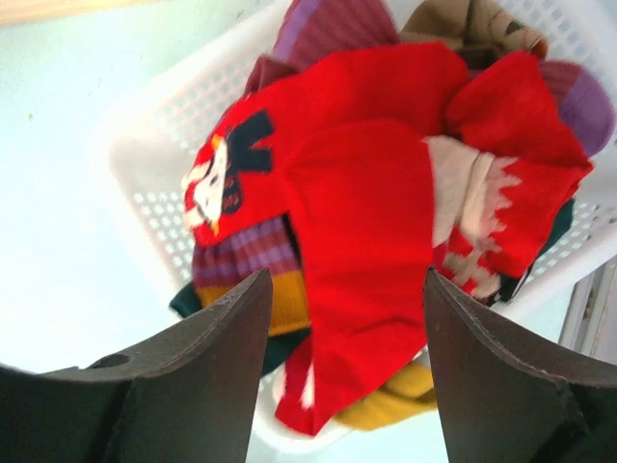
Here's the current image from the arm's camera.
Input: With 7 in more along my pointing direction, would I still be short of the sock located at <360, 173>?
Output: no
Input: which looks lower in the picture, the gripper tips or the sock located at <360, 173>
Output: the gripper tips
